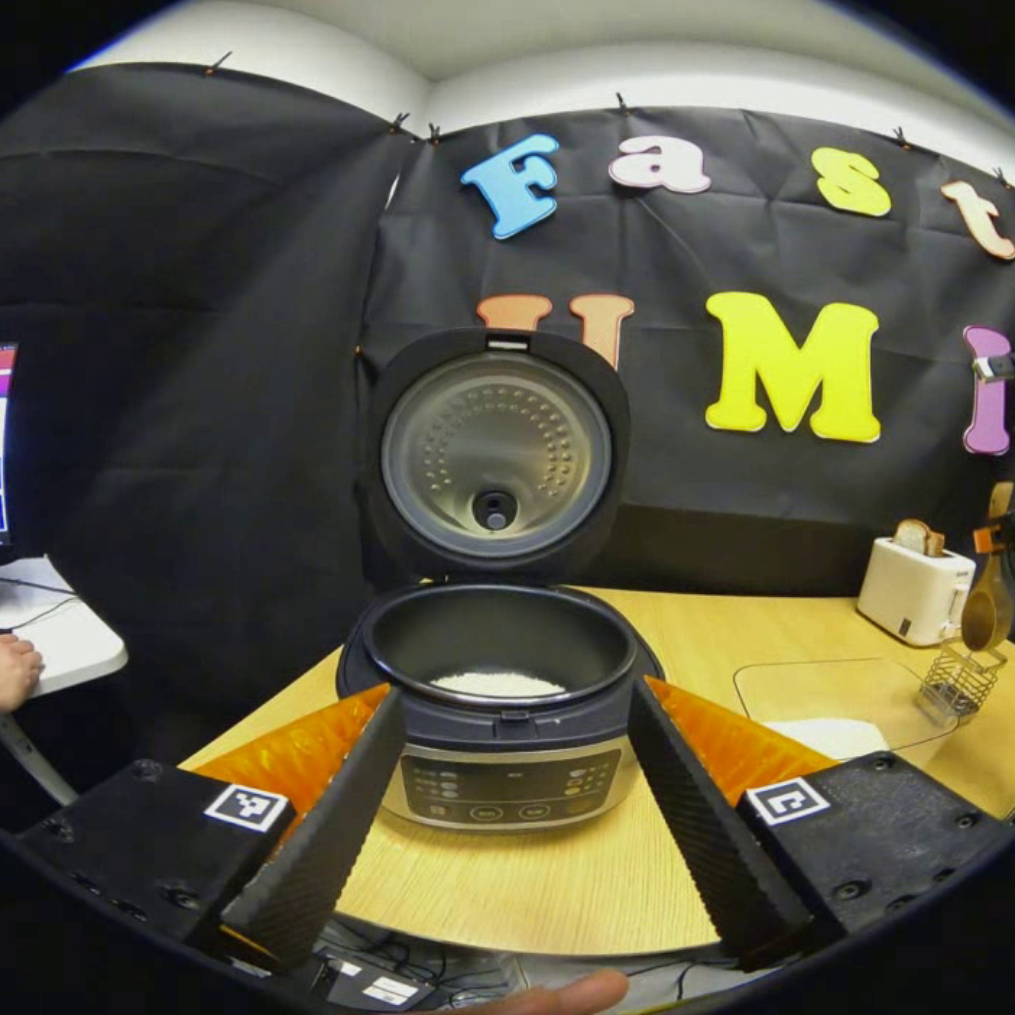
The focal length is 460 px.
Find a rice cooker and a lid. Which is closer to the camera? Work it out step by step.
Rice cooker: at (528, 759), depth ≈ 19.1 cm
Lid: at (496, 453), depth ≈ 38.5 cm
Compare the depths: 19.1 < 38.5
Closer to the camera: rice cooker
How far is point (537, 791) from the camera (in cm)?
19.9
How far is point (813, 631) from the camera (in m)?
0.59
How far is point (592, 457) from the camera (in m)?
0.38
